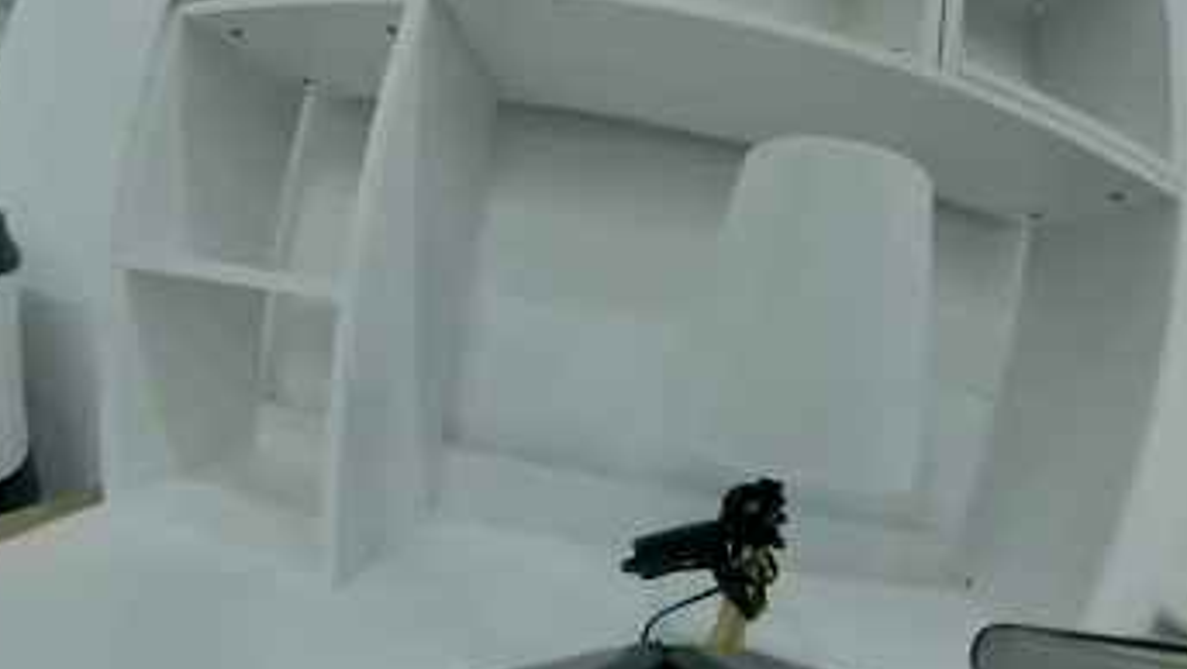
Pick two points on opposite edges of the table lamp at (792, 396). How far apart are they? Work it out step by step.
Physical size ≈ 12.4 cm
Edges: (692, 368), (918, 432)
Size in the image = √((918 − 692)² + (432 − 368)²) = 235 px
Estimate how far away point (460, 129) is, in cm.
47.8
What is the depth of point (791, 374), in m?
0.246
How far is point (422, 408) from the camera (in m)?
0.533
